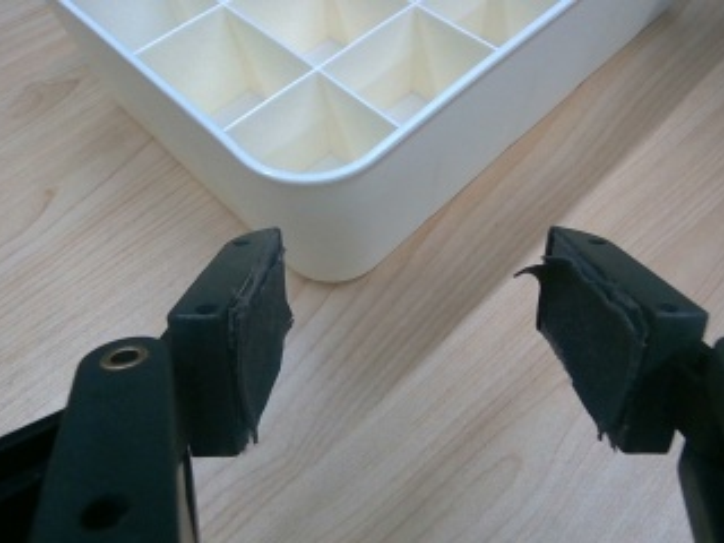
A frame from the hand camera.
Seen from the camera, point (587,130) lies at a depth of 238mm.
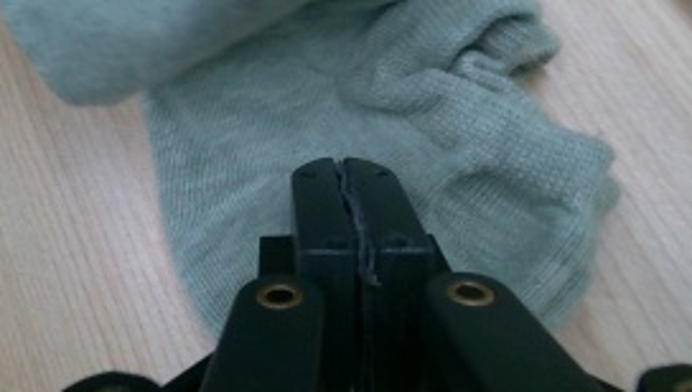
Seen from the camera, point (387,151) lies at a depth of 101mm.
